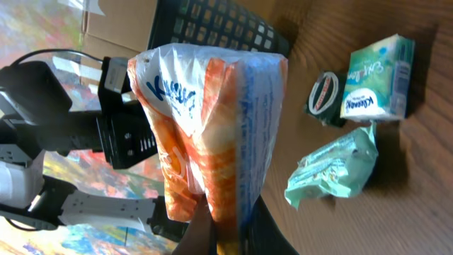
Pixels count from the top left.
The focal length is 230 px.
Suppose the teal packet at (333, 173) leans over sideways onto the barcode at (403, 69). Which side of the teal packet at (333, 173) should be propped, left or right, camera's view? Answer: right
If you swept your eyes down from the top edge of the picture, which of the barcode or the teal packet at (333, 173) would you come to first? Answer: the barcode
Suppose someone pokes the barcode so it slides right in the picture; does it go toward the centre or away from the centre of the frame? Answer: away from the centre
